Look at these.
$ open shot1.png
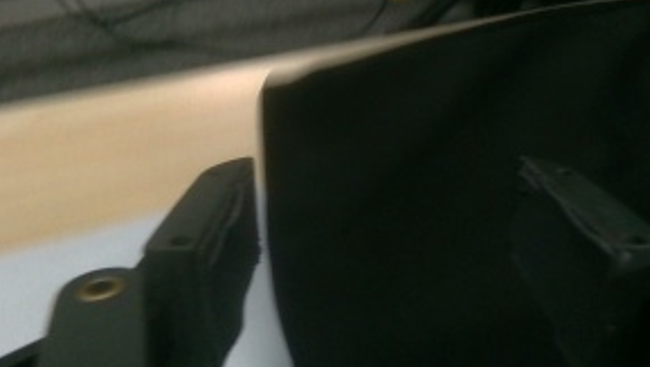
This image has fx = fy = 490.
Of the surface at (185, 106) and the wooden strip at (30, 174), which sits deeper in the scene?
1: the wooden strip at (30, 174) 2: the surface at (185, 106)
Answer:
2
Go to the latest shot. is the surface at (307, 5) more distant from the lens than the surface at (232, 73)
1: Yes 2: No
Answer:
1
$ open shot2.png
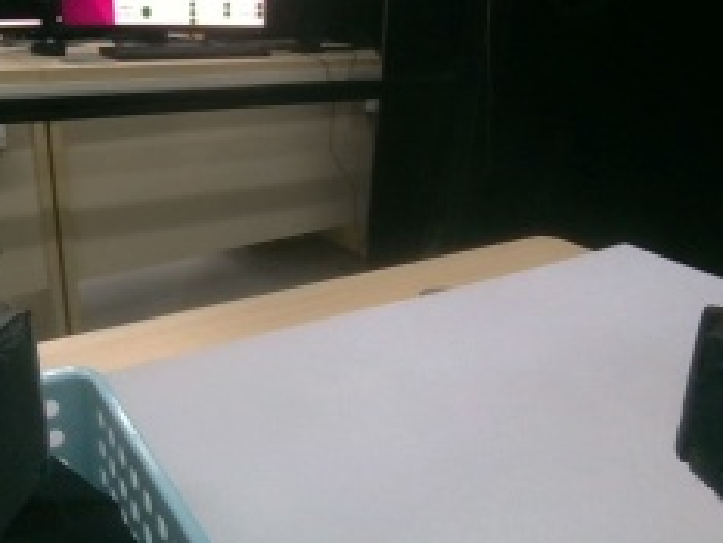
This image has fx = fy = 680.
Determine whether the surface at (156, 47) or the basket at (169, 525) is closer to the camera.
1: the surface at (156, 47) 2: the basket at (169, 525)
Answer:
2
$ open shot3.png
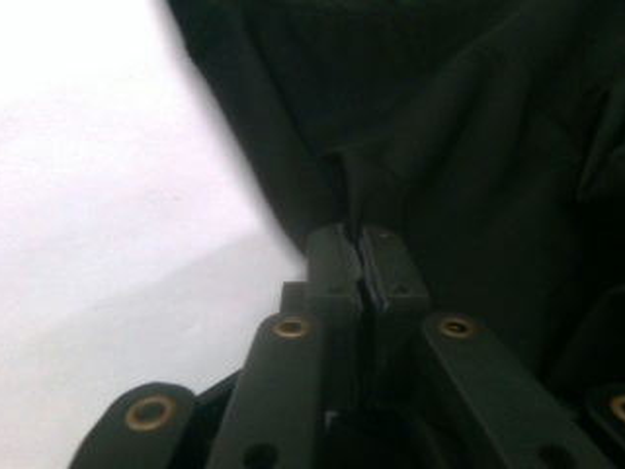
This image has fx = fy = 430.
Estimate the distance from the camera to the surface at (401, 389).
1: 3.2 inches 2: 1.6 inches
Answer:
1
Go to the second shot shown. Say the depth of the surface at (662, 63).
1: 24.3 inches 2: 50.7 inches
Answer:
2
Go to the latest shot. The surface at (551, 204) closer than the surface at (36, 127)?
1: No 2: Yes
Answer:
1
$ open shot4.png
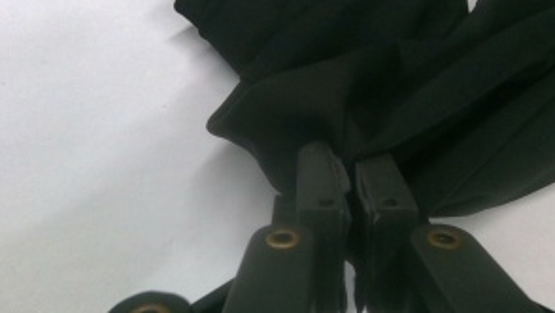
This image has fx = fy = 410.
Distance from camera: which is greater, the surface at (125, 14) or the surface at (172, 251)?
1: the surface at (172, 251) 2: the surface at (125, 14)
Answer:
2
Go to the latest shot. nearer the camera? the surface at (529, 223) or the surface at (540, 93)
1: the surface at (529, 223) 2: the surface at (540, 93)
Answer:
2
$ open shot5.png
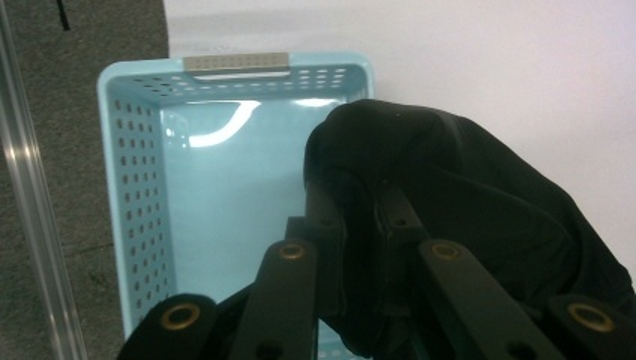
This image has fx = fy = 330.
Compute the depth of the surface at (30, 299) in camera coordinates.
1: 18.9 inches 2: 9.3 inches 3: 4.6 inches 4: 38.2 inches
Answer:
4
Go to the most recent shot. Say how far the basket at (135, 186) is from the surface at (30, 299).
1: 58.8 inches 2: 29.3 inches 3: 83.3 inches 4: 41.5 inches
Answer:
4
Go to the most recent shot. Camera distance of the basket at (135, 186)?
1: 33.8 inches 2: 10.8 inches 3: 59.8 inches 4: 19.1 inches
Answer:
2
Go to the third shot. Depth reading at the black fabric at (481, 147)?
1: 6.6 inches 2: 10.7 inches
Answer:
1
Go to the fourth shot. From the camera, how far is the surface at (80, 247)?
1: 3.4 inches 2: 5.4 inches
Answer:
2
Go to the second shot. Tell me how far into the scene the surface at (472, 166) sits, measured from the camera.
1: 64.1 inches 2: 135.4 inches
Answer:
1
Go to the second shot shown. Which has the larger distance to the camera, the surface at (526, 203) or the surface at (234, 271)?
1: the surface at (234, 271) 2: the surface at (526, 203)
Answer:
1
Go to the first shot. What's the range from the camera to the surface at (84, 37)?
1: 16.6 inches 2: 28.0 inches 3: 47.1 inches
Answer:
3
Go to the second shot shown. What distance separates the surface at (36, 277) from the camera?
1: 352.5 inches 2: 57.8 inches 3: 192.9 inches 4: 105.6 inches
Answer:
2
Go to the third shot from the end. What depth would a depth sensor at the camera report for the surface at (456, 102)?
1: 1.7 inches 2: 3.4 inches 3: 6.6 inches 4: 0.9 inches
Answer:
3
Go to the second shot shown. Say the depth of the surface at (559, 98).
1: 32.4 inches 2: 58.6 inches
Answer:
2
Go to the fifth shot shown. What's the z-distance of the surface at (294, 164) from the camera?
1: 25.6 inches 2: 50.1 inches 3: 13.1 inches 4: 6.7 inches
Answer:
3
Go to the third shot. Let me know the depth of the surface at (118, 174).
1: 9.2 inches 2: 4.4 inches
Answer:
2
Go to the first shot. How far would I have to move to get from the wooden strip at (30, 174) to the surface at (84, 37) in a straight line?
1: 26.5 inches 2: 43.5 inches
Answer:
2
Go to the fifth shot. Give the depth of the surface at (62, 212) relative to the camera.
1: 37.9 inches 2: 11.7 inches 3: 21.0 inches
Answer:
1
